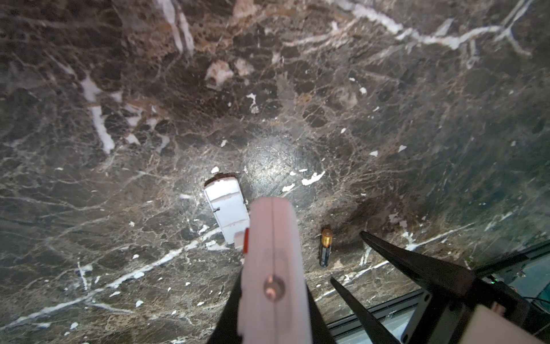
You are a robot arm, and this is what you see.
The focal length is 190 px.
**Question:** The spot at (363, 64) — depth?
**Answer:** 131 mm.

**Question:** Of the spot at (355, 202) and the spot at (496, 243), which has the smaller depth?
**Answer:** The spot at (355, 202).

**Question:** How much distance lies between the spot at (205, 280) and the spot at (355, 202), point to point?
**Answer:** 161 mm.

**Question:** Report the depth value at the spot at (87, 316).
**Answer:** 169 mm.

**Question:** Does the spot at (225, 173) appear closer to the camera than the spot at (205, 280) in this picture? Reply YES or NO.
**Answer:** YES.

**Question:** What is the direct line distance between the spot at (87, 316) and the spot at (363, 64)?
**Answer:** 294 mm.

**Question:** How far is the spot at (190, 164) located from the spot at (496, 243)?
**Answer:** 465 mm.

